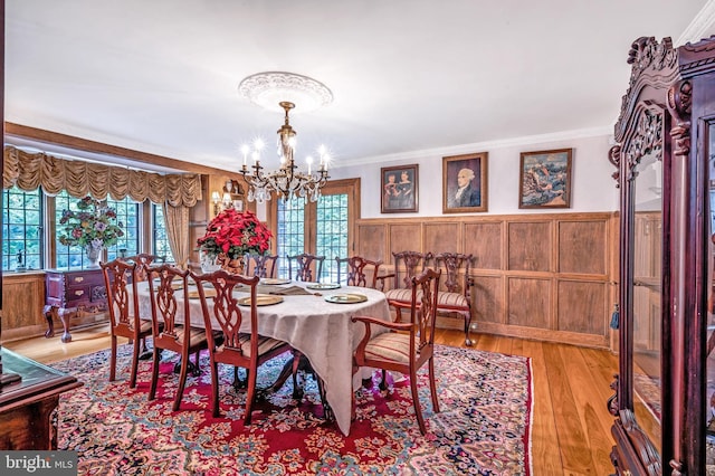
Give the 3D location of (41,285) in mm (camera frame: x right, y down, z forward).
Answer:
(-3894, 586, 4211)

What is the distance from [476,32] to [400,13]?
484mm

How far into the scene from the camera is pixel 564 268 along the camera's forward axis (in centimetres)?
396

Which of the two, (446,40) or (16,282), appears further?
(16,282)

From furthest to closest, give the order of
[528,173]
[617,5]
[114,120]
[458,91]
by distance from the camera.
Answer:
[528,173]
[114,120]
[458,91]
[617,5]

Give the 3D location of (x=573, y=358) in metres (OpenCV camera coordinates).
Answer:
(2.20, 1.22, 3.48)

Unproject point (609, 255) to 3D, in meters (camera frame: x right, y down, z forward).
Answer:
(2.76, 0.19, 3.74)

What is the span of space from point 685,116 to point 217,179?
228 inches

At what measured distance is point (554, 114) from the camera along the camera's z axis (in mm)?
3303

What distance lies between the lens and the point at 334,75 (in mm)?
2471

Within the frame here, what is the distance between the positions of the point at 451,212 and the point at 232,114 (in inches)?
116

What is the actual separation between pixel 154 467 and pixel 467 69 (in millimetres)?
3080

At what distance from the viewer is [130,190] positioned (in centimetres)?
501

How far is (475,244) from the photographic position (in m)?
4.46

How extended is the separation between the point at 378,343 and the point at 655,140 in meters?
1.87

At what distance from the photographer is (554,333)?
13.1ft

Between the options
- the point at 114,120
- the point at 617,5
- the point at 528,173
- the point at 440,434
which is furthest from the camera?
the point at 528,173

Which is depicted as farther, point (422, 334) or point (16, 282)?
point (16, 282)

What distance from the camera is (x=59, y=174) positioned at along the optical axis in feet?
14.1

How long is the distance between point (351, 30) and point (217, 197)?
4302mm

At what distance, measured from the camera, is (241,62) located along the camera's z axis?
228 cm

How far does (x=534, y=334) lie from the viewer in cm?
409

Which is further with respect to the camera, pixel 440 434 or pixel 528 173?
pixel 528 173
